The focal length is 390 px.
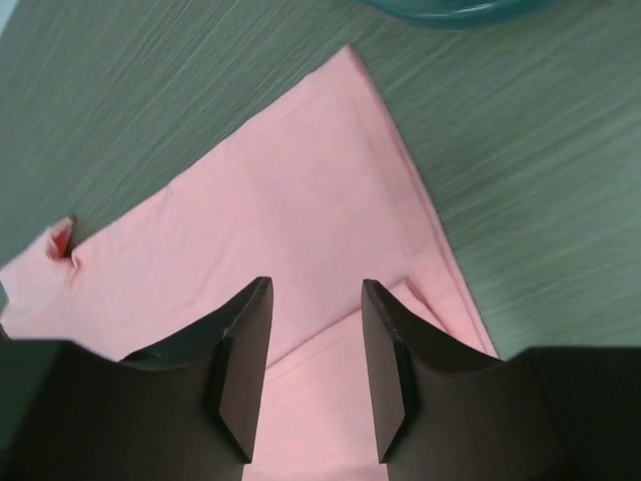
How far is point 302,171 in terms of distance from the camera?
289 mm

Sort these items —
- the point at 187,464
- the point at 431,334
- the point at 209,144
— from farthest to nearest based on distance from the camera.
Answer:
the point at 209,144 → the point at 431,334 → the point at 187,464

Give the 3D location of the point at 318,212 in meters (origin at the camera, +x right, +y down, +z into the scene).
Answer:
(-0.002, -0.020, 0.289)

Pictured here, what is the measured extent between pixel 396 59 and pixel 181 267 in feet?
0.829

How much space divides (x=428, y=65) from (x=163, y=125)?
231 mm

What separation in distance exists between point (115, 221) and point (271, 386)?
22.7 centimetres

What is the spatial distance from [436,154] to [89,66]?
345 millimetres

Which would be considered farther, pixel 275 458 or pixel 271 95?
pixel 275 458

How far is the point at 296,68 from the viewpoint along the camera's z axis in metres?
0.279

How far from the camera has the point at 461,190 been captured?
0.243 metres

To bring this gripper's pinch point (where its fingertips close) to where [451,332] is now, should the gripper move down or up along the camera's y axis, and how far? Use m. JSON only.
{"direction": "down", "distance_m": 0.043}

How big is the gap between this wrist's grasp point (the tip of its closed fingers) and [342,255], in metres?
0.138

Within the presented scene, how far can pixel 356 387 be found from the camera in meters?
0.301

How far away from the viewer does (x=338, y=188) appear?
279mm

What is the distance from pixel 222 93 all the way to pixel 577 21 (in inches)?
9.39

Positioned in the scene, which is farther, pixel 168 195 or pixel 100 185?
pixel 100 185

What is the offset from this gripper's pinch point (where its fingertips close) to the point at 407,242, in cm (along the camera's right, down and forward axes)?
(6.0, -1.7, 11.4)

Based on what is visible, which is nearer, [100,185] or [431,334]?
[431,334]

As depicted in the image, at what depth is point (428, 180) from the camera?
0.251 m

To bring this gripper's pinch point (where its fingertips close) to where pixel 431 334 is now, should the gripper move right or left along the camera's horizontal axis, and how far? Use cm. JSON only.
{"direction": "right", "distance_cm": 2.8}

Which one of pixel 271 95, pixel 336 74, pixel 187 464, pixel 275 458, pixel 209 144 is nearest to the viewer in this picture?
pixel 187 464

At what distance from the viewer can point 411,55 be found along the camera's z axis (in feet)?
0.796

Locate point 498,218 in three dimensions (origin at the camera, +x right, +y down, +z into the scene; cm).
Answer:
(10.6, -1.3, 23.6)

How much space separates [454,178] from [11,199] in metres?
0.526

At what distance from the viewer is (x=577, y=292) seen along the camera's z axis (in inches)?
8.78

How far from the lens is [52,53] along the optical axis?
400 mm

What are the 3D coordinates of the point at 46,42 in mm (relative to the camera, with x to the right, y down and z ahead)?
(-285, -204, 401)
